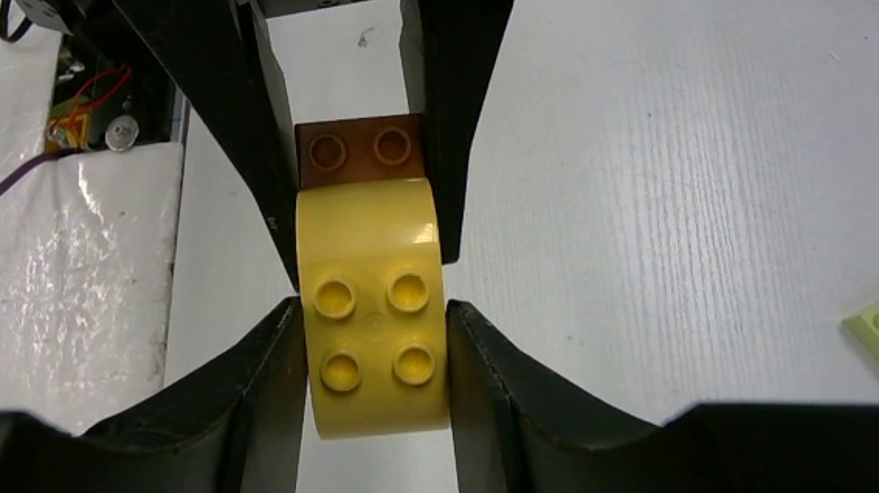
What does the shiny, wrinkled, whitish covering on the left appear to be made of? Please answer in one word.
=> Plastic
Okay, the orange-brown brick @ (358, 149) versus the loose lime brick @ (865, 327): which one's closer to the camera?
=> orange-brown brick
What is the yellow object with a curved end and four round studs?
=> A toy building brick
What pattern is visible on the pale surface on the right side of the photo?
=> Faint wood grain
